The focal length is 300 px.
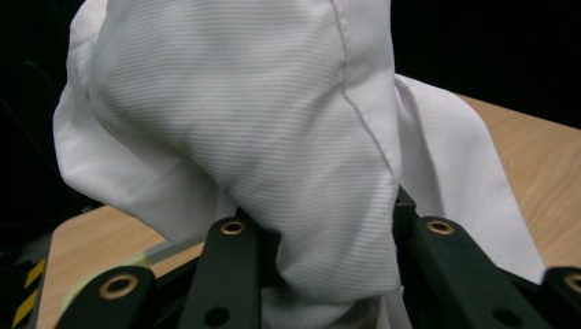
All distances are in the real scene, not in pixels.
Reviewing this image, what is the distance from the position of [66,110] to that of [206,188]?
58 millimetres

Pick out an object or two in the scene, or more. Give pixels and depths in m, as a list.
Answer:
- cloth (274, 137): 0.066 m

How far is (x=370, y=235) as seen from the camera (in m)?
0.069

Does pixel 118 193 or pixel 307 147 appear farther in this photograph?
pixel 118 193

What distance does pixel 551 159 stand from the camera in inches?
17.49

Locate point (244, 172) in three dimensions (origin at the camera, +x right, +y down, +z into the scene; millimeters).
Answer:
(-11, 2, 68)

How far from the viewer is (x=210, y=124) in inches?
2.64

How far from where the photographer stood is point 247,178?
0.069 metres

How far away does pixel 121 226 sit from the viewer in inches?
16.86

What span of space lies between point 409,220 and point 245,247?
0.043m

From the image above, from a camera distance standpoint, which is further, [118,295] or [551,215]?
[551,215]

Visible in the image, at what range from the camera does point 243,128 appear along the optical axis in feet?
0.216

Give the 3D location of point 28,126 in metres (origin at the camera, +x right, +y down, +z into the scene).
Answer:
(-1.033, -0.150, 1.160)

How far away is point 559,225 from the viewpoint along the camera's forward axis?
1.139ft

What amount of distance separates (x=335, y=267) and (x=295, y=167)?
25mm

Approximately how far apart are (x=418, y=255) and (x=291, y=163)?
37mm

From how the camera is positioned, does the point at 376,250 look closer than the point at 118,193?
Yes

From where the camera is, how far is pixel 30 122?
1161mm
